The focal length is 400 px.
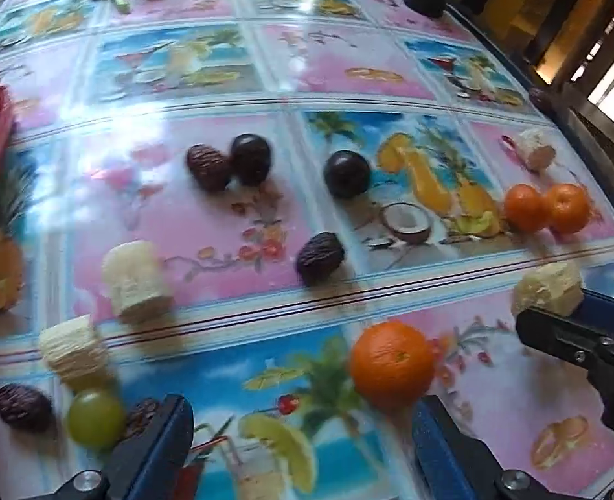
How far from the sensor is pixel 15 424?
11.4 cm

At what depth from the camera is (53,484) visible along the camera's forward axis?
115 mm

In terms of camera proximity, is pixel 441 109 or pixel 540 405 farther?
pixel 441 109

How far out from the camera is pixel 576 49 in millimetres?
1186

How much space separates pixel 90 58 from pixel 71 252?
19.5 cm

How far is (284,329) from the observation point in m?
0.17

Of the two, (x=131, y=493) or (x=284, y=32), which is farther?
(x=284, y=32)

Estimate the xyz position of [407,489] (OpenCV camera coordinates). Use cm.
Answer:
(4.3, 9.9, 14.2)

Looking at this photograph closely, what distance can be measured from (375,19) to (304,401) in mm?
402

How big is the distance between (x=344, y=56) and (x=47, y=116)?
0.790ft

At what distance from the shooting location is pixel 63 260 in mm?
169

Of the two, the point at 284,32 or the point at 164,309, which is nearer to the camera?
the point at 164,309

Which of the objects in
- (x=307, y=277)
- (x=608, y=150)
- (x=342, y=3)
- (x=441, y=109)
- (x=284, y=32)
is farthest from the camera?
(x=608, y=150)

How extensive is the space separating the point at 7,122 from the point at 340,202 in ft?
0.70

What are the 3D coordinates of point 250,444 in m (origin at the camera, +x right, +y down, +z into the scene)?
(-0.022, 0.076, 0.143)

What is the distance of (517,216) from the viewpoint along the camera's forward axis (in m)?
0.23

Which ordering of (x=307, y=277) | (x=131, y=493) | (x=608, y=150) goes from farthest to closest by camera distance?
1. (x=608, y=150)
2. (x=307, y=277)
3. (x=131, y=493)

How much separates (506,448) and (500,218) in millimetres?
149

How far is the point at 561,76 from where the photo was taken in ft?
4.31

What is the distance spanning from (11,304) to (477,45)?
526mm

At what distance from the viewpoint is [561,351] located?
0.457 ft

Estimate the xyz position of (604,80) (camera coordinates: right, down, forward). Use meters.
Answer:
(1.754, -1.073, 1.737)

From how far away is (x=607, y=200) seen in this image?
30.3 centimetres
